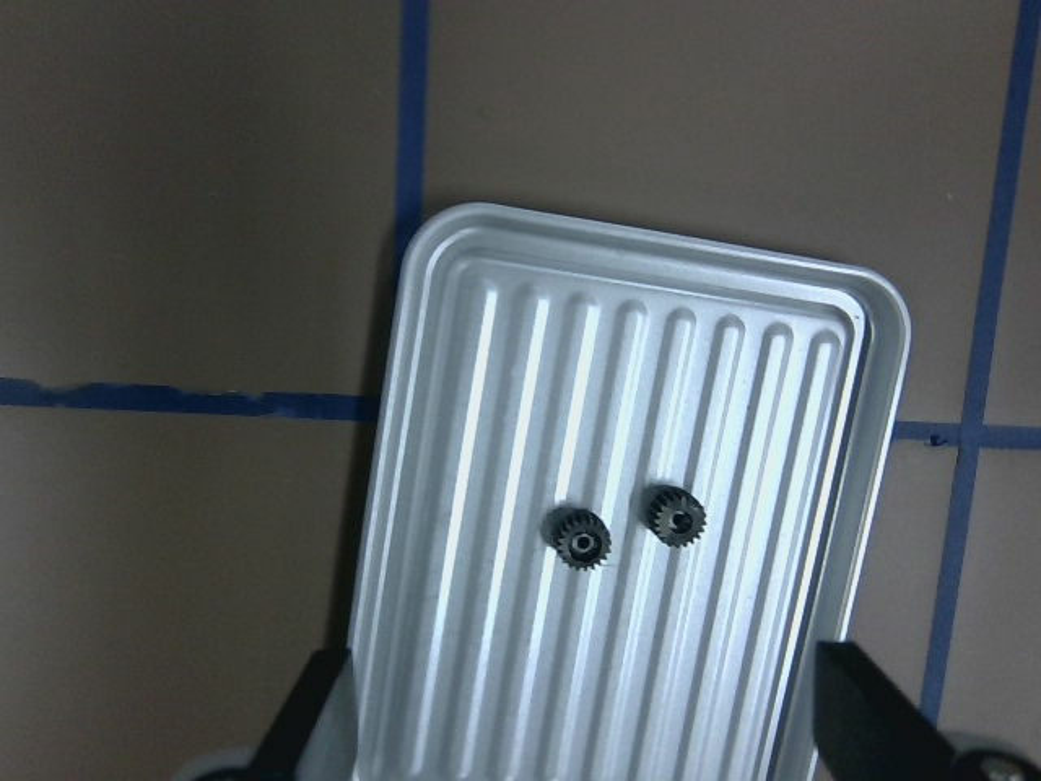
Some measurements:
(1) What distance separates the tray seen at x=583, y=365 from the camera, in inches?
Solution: About 11.6in
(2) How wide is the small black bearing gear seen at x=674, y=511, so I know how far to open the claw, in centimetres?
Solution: About 2.2cm
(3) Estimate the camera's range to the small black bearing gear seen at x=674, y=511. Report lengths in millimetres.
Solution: About 294mm
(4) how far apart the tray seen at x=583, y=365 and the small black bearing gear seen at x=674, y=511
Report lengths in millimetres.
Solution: About 67mm
